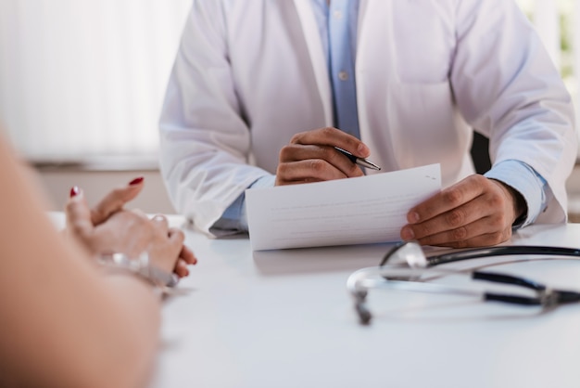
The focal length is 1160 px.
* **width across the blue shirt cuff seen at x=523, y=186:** 7 cm
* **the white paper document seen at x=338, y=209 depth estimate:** 128 cm
